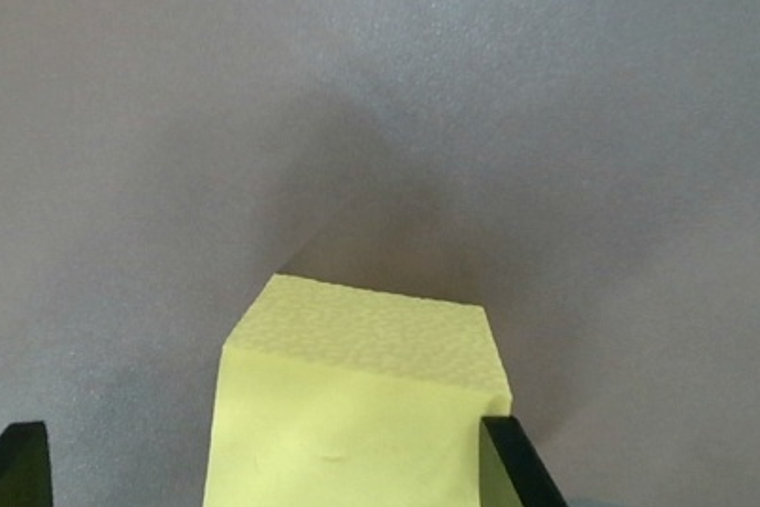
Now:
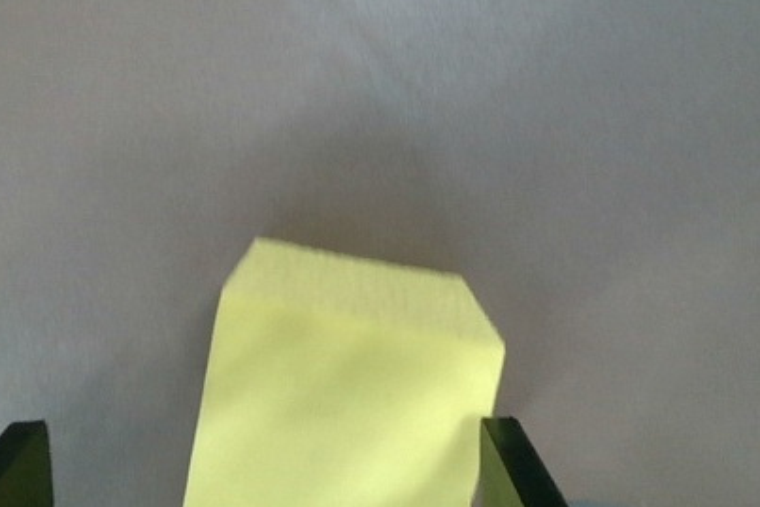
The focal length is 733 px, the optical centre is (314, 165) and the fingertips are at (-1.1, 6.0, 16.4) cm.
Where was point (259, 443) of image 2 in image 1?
[267, 495]
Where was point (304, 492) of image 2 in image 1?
out of view
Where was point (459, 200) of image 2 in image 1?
[475, 232]
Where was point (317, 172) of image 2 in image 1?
[329, 210]
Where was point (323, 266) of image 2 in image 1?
[337, 306]
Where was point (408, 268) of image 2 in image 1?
[427, 303]
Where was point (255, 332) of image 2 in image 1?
[258, 385]
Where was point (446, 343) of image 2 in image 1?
[451, 390]
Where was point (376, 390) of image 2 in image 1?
[382, 441]
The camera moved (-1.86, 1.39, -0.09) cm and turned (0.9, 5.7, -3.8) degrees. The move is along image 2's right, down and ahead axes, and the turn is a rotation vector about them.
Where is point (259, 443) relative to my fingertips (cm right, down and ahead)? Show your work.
In image 1: (267, 495)
Lens distortion: small
With the camera's turn undone = (267, 495) rotated by (-0.9, -5.7, 3.8) degrees = (170, 507)
Shift in x = 170 − 259 = -89 px
Pixels from centre = 170 − 314 = -144 px
Depth = (focal length × move right − pixels from centre × move ahead) / shift = (733 × (-1.86) − (-144) × (-0.09)) / (-89) = (-1363.38 − 12.96) / (-89) = -1376.34 / (-89) = 15.5 cm
Right of the camera = (x − centre x) × depth / focal length = (259 − 314) × 15.5 / 733 = -1.2 cm
Down from the camera = (y − centre y) × depth / focal length = (443 − 165) × 15.5 / 733 = 5.9 cm
Offset = (right, down, depth) − fingertips = (-1.2, 5.9, 15.5) − (-1.1, 6.0, 16.4) = (-0.1, -0.1, -0.9) cm
Between the fingers? yes
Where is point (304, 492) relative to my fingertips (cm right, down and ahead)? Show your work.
In image 1: out of view, so can't triangulate
Depth by eye ≈ 15.5 cm
Right of the camera = (x − centre x) × depth / focal length = (304 − 314) × 15.5 / 733 = -0.2 cm
Down from the camera = (y − centre y) × depth / focal length = (492 − 165) × 15.5 / 733 = 6.9 cm
Offset = (right, down, depth) − fingertips = (-0.2, 6.9, 15.5) − (-1.1, 6.0, 16.4) = (0.9, 0.9, -0.9) cm
Between the fingers? yes
